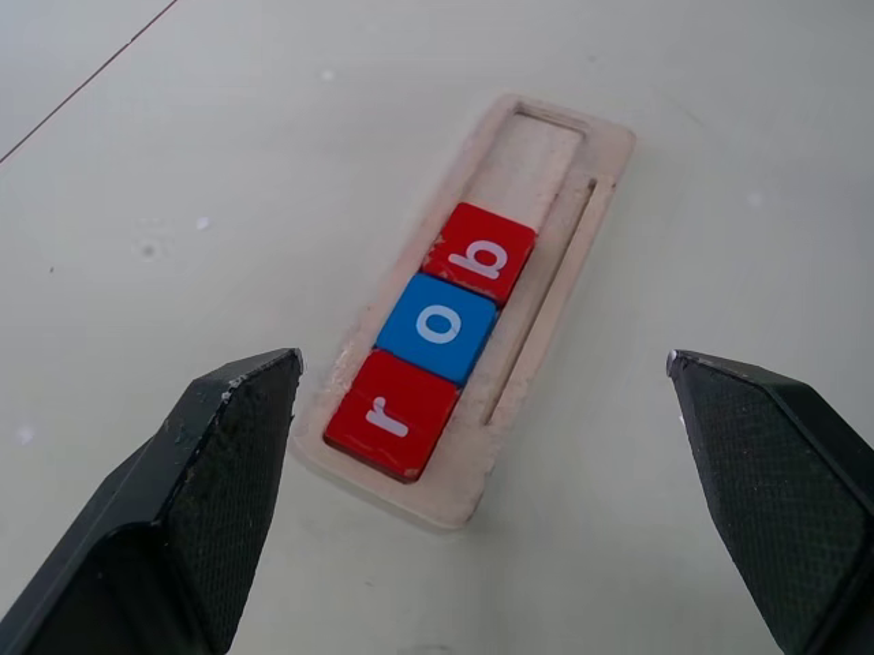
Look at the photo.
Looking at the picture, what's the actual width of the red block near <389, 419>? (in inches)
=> Around 1.2 in
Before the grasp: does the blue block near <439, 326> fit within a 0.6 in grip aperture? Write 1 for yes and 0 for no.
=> 0
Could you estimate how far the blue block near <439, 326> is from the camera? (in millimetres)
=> Around 176 mm
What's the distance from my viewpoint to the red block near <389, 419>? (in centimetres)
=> Around 16.3 cm
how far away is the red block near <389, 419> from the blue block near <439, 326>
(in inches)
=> Around 1.4 in
